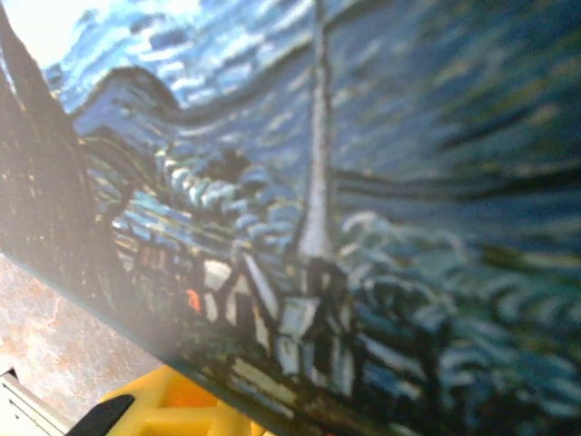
Distance from camera: which is greater, the spot at pixel x=126, y=361 or the spot at pixel x=19, y=377?
(a) the spot at pixel x=126, y=361 (b) the spot at pixel x=19, y=377
=> (b) the spot at pixel x=19, y=377
Compute the depth of the spot at pixel x=14, y=277 in camera coordinates.
(a) 22.3 cm (b) 52.1 cm (c) 34.1 cm (d) 79.5 cm
=> (c) 34.1 cm
Can you tell how far the spot at pixel x=64, y=422 is from the camera?
(a) 39.9 cm (b) 59.0 cm
=> (a) 39.9 cm
depth from camera for the spot at pixel x=90, y=322
(a) 26.3 cm (b) 47.2 cm
=> (a) 26.3 cm
Find the real distance, not the image one, between the spot at pixel x=113, y=409 and the spot at pixel x=14, y=277.
(a) 37.3 cm (b) 17.8 cm (c) 8.4 cm (d) 4.0 cm
=> (a) 37.3 cm
